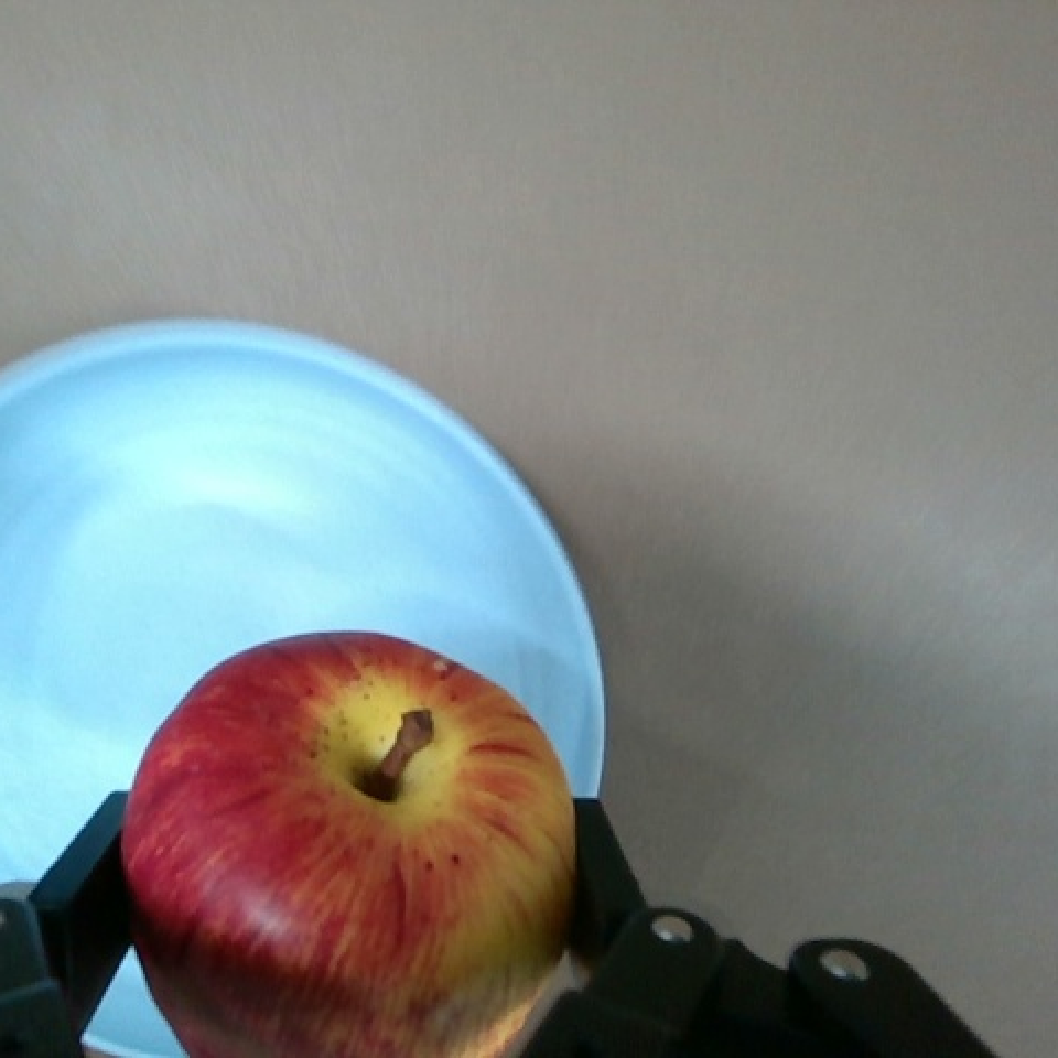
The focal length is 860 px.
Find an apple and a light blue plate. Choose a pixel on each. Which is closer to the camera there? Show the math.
Apple: at (349, 821), depth: about 11.7 cm
Light blue plate: at (159, 497), depth: about 22.2 cm
Depths: 11.7 < 22.2
Closer: apple
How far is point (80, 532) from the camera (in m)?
0.224
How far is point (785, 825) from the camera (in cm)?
23.1
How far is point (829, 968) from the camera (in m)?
0.101
